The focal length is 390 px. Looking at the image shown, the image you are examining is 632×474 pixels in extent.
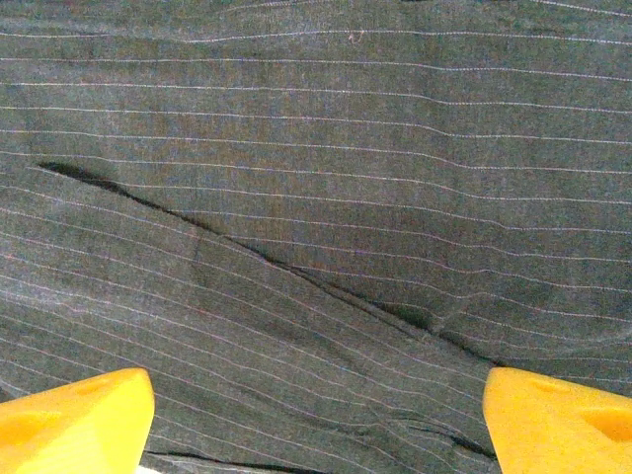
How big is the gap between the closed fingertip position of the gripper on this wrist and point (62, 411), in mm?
52

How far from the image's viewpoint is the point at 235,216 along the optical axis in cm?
19.0

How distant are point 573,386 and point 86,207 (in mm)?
208

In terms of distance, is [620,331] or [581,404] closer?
[581,404]

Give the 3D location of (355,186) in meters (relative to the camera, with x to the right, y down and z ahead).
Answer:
(0.017, -0.025, 0.175)

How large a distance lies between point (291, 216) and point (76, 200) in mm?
109

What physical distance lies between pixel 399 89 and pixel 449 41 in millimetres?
25

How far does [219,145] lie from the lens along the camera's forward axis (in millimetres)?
182

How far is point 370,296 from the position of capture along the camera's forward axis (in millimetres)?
188

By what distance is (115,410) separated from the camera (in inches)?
3.06

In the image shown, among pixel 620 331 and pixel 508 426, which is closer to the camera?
pixel 508 426

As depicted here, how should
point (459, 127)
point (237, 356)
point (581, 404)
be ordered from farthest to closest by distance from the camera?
point (237, 356) > point (459, 127) > point (581, 404)

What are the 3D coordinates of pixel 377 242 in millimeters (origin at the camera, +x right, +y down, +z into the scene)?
(28, 1, 180)

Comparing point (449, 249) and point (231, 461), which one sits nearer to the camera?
point (449, 249)

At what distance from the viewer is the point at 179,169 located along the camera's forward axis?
0.188 metres

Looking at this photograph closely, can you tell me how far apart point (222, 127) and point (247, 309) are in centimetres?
8.9

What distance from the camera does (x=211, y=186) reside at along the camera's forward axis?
0.188 m

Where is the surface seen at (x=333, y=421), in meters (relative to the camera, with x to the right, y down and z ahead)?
(0.009, 0.096, 0.206)

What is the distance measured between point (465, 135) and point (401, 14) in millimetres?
54

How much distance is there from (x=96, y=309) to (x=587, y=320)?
24.0 cm

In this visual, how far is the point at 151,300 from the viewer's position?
198 millimetres

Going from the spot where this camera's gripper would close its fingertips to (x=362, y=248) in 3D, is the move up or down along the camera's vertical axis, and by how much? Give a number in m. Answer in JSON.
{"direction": "up", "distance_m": 0.032}

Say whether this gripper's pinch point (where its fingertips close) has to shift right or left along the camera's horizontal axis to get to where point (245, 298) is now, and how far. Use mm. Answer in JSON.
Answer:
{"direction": "left", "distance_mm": 36}

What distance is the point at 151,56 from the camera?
0.176 meters

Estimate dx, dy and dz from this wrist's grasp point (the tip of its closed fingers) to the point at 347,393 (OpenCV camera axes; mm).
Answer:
(15, 44, 108)

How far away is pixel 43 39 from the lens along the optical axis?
0.184 meters

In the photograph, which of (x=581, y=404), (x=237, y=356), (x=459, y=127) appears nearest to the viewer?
(x=581, y=404)
